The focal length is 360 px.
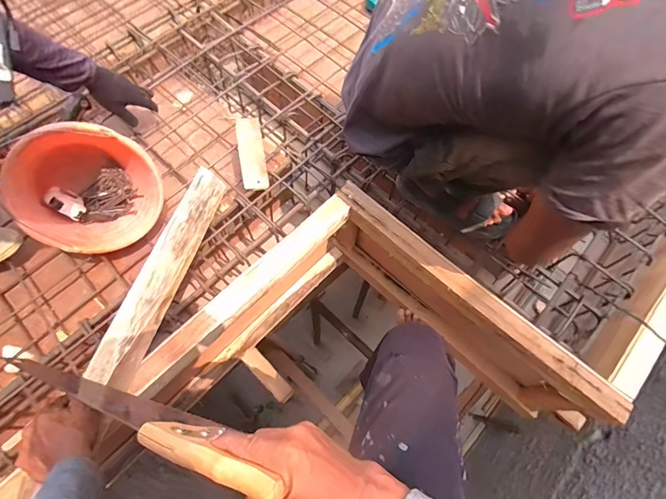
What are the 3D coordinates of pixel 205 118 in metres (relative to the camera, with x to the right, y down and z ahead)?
(-0.340, -0.349, 0.948)

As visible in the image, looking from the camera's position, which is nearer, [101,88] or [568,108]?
[568,108]

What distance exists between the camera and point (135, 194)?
2.636 feet

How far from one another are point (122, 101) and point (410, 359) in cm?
87.1

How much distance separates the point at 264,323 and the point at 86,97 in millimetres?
726

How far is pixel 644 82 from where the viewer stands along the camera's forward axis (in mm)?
295

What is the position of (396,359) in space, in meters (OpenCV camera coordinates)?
(0.089, 0.155, 0.500)

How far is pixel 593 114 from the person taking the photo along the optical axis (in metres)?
0.32

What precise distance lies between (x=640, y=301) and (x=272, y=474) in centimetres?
79.9

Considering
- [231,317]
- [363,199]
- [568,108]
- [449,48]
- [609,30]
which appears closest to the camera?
[609,30]

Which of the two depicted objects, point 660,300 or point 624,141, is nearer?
point 624,141

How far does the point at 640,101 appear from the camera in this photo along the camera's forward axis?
0.30 m

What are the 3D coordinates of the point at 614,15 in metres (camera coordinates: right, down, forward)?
(0.231, -0.193, 0.293)

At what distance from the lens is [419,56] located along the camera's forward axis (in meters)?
0.43

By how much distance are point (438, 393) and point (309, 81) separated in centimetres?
92.2

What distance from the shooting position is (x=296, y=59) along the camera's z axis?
3.435ft

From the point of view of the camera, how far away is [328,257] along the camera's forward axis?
0.98 meters

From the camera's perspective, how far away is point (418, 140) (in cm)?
57.0

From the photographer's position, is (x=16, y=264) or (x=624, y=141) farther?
(x=16, y=264)

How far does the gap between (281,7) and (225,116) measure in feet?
1.53

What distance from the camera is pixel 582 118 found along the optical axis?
1.091 ft

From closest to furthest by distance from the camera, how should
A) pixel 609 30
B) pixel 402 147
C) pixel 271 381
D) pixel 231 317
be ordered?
pixel 609 30, pixel 402 147, pixel 231 317, pixel 271 381

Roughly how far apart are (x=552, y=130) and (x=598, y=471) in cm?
261.3
